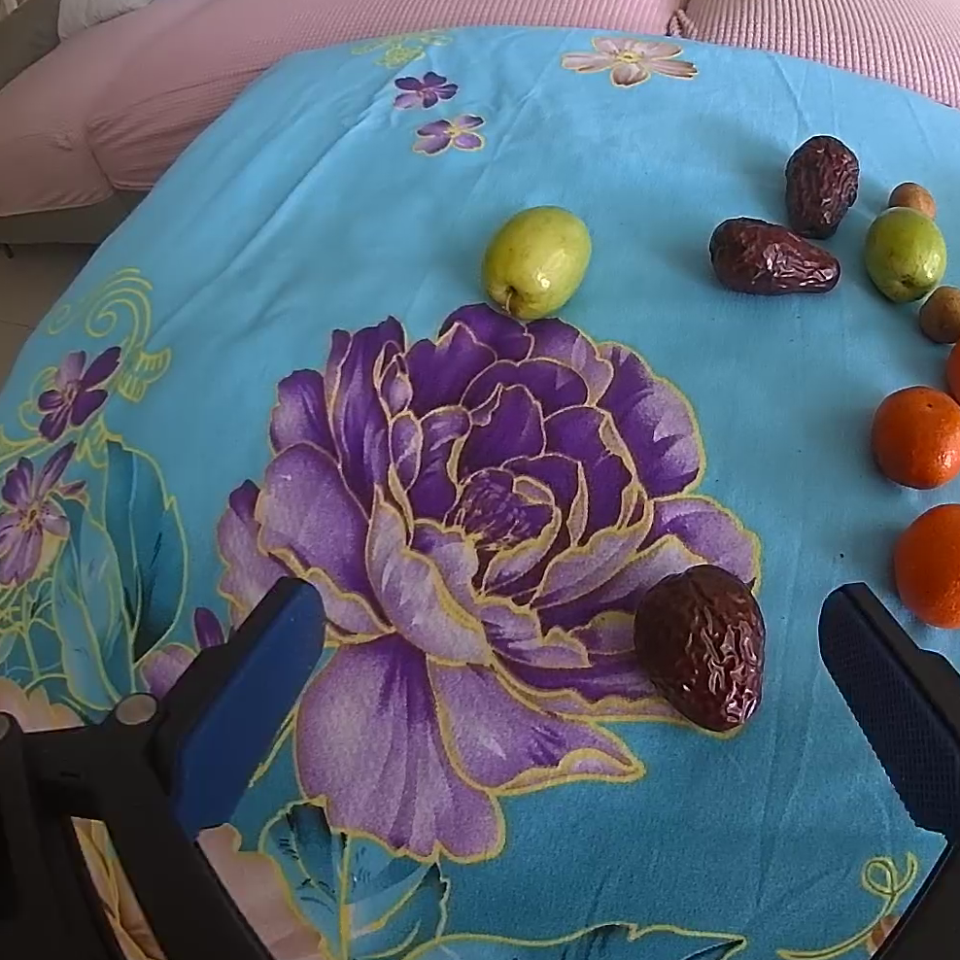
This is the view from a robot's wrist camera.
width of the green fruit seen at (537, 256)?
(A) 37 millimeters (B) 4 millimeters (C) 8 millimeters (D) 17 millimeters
A
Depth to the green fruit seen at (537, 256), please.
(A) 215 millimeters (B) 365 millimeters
A
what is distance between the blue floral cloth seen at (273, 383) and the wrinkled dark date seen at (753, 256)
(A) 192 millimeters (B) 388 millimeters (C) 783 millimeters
A
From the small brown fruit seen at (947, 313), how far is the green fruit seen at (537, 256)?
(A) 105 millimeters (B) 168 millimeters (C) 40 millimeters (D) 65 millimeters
B
